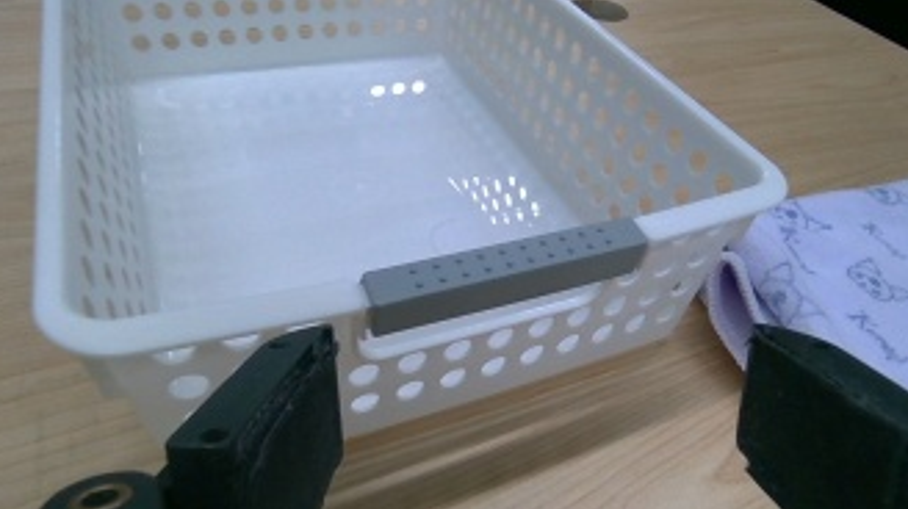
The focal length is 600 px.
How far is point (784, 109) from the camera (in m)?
0.413
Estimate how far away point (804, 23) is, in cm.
53.3
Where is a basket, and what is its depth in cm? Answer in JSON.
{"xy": [416, 170], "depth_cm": 31.1}
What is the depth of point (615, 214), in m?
0.269
